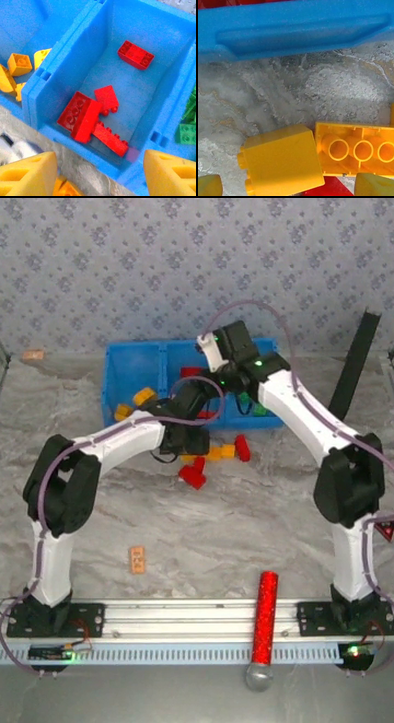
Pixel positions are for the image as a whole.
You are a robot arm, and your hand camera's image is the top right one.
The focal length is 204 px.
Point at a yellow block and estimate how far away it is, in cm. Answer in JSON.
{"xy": [279, 162], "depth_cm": 10.8}
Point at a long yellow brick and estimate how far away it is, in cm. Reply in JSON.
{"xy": [363, 150], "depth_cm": 12.7}
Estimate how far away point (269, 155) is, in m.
0.107
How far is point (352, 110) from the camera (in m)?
0.145
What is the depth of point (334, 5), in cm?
8.3
